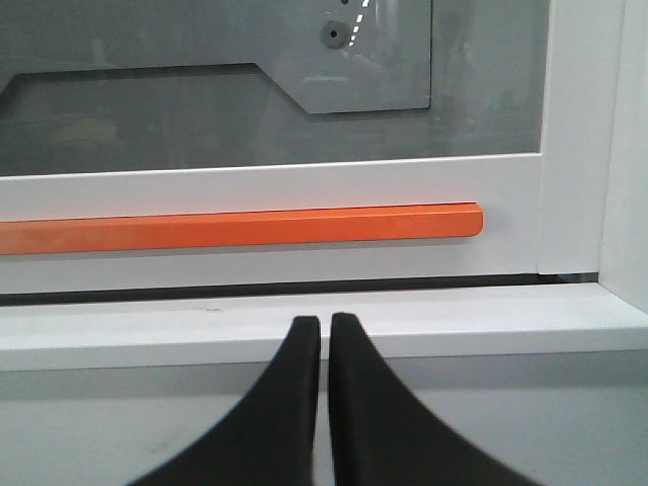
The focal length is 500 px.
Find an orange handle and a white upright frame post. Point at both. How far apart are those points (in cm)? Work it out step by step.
Orange handle: at (238, 229), depth ≈ 40.8 cm
White upright frame post: at (577, 142), depth ≈ 40.3 cm
Offset in the image plane ≈ 28.1 cm
Depth offset = 40.8 − 40.3 = 0.5 cm
Distance = √(offset in the image plane² + depth offset²) = √(28.1² + 0.5²) = 28.1 cm
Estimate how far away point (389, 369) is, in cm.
9.1
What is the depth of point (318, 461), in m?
0.416
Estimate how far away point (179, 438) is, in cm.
41.2
